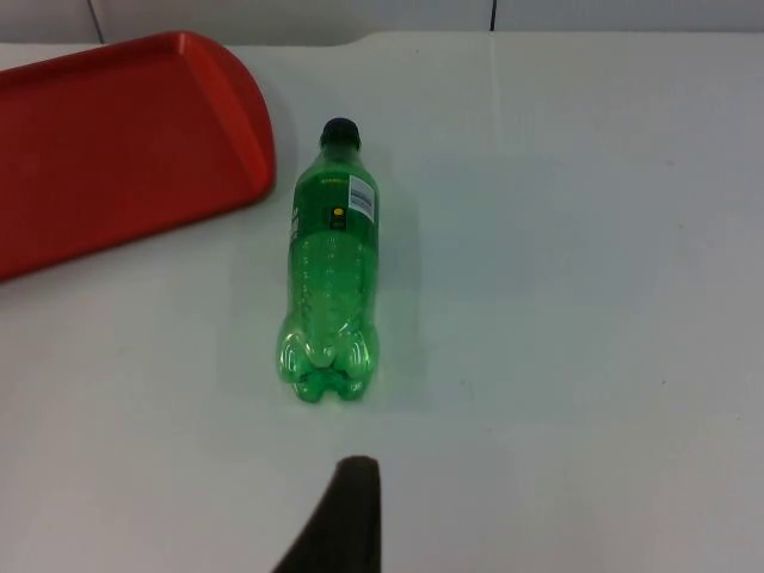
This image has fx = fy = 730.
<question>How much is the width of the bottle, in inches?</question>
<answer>around 2.2 inches</answer>
